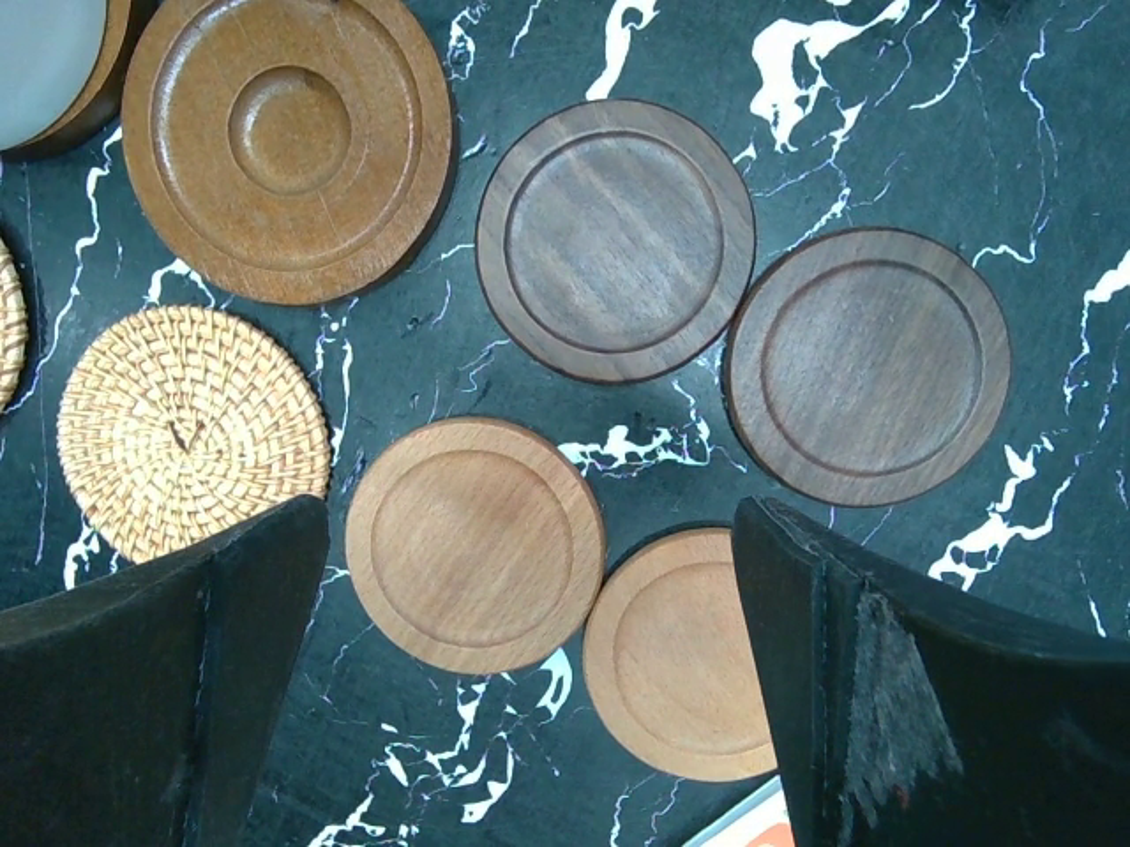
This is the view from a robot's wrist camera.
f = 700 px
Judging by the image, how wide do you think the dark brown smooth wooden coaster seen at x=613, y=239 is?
Roughly 8.8 cm.
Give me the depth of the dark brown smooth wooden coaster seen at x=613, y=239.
Roughly 22.2 cm.
